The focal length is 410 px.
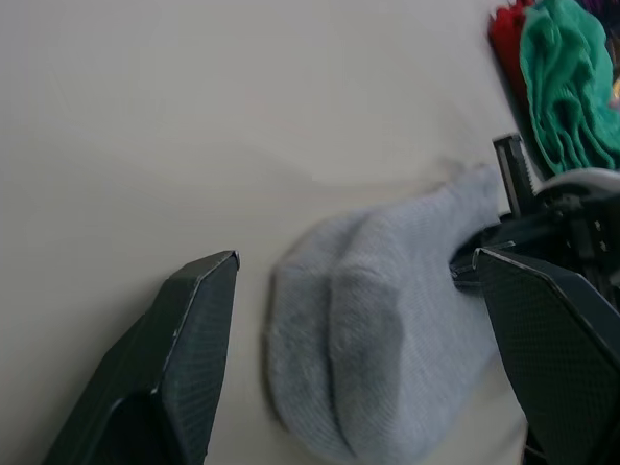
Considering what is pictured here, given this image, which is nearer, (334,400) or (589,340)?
(589,340)

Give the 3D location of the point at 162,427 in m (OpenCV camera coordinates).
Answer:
(-0.022, 0.029, 0.060)

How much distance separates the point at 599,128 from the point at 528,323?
460 millimetres

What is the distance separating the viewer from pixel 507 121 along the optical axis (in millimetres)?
356

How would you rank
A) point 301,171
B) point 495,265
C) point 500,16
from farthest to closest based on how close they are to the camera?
point 500,16
point 301,171
point 495,265

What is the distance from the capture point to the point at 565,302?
6.8 cm

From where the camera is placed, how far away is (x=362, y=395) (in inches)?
3.94

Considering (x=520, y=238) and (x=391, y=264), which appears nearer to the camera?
(x=391, y=264)

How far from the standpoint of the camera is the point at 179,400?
0.063 meters

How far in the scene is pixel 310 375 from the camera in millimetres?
102

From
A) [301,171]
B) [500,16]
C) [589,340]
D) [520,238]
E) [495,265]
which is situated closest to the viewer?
[589,340]

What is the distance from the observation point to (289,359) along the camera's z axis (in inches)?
3.99

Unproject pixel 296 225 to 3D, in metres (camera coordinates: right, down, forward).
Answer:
(-0.004, -0.002, 0.119)

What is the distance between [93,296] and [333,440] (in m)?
0.066

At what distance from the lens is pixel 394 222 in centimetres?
12.0

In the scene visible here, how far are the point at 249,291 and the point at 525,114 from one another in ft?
1.310

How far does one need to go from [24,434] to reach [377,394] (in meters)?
0.072

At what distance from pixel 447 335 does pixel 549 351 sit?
8.1 cm

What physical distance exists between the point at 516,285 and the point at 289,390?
5.7 cm

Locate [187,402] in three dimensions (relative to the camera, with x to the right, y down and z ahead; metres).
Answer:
(-0.020, 0.027, 0.065)

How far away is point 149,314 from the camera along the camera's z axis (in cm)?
6.9

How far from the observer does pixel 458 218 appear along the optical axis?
17.4cm

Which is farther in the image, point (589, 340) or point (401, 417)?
point (401, 417)
